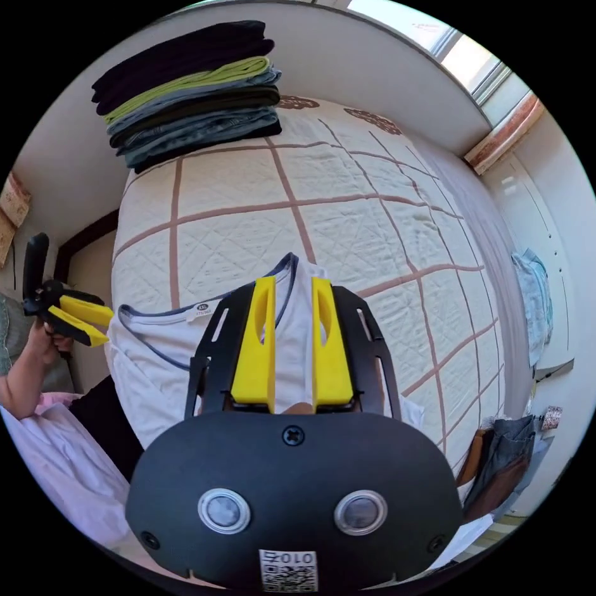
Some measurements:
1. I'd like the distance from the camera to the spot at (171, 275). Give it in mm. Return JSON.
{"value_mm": 220}
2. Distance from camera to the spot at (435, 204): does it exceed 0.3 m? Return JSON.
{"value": true}
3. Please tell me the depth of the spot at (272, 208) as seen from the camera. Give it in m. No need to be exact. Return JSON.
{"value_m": 0.28}
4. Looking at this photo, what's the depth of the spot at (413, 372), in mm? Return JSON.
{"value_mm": 268}
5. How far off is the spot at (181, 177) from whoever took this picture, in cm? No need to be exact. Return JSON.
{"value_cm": 26}
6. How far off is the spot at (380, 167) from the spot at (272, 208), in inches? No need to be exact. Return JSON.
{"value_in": 15}
